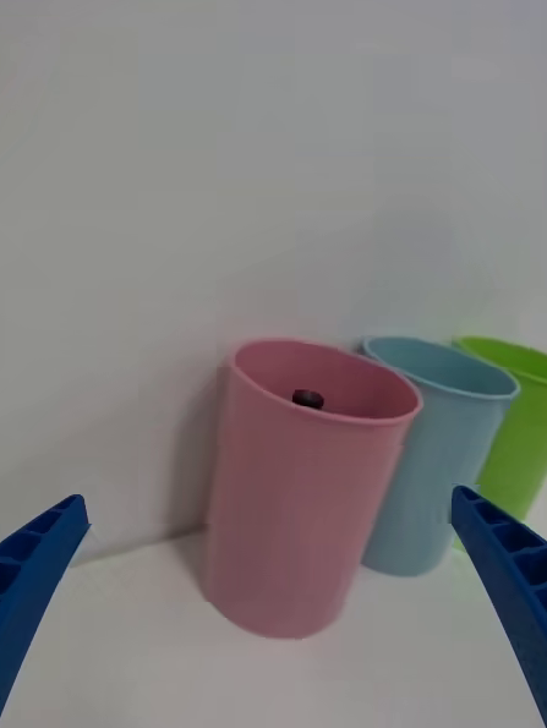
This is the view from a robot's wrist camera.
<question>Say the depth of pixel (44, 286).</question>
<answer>335 millimeters</answer>
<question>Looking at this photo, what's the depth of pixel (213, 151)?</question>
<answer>360 millimeters</answer>
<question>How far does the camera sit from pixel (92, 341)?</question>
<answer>369 millimeters</answer>
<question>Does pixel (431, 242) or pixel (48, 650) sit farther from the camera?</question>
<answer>Pixel (431, 242)</answer>
